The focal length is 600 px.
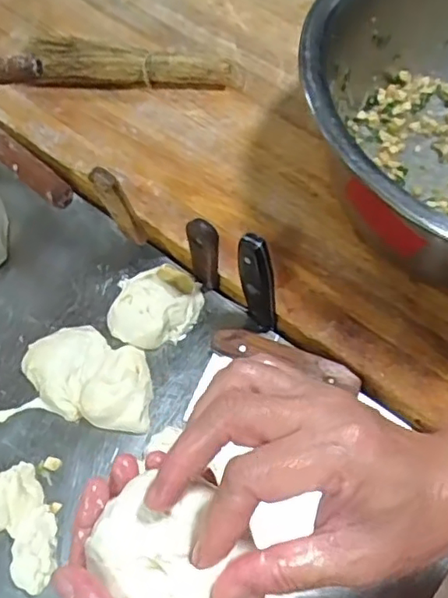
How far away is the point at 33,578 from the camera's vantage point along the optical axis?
0.475 m

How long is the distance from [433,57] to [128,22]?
42.5cm

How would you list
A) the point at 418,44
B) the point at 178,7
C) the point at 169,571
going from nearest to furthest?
1. the point at 169,571
2. the point at 418,44
3. the point at 178,7

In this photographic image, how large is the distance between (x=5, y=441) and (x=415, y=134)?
0.610 meters

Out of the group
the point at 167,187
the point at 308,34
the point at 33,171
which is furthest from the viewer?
the point at 167,187

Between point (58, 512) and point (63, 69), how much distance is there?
22.24 inches

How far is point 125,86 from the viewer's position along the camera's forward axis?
2.704 feet

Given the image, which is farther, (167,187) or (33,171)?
(167,187)

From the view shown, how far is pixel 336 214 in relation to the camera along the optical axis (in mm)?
704

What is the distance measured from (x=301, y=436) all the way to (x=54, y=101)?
2.257ft

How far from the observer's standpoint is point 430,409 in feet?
1.905

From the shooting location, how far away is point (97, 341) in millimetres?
606

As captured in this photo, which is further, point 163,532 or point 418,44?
point 418,44

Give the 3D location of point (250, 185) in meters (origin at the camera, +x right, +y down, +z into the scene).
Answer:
(0.030, -0.134, 0.732)

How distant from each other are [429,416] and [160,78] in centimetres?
54.3

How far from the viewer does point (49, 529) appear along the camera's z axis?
1.632ft

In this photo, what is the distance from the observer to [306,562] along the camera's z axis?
23.7cm

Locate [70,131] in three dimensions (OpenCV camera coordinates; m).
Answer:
(-0.194, -0.209, 0.763)

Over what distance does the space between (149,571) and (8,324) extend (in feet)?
1.445

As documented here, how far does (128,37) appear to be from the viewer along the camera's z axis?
2.898 feet

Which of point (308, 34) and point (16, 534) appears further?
point (308, 34)

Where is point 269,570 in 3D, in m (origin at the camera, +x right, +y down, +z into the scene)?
(0.019, 0.110, 0.235)

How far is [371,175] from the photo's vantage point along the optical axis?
52.6 centimetres
